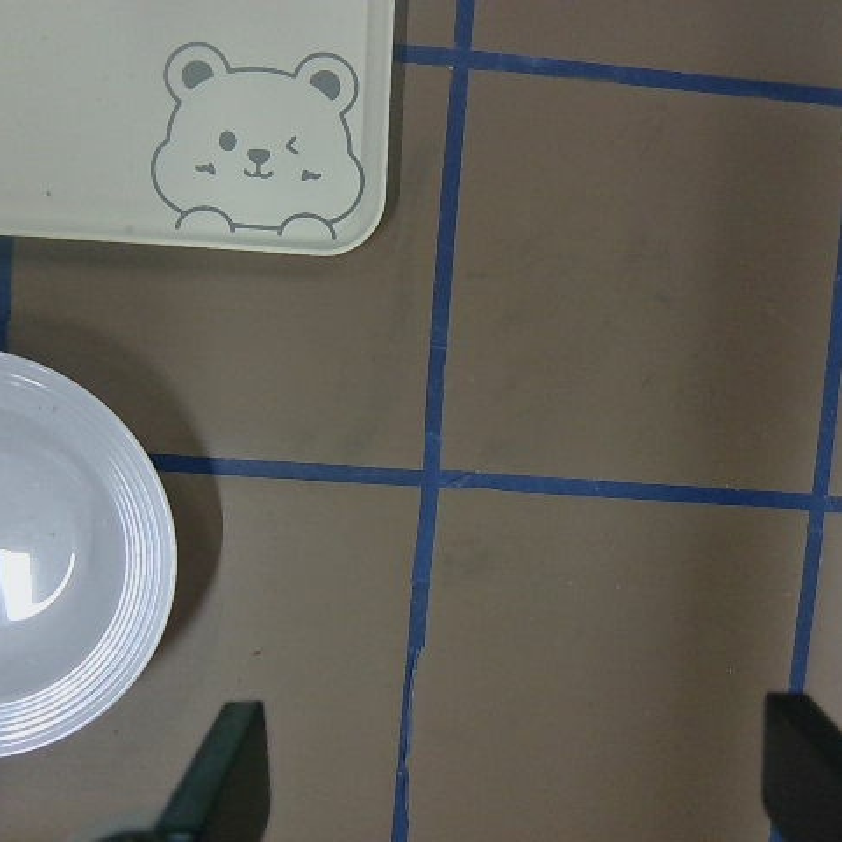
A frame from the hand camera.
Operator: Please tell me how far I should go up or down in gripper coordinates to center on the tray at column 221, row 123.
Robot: 188 mm up.
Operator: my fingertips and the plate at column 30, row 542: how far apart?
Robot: 389 mm.
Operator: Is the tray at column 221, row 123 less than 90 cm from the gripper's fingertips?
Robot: Yes.
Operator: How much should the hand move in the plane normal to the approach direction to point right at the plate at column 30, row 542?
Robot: 249 mm to the left; 44 mm down.
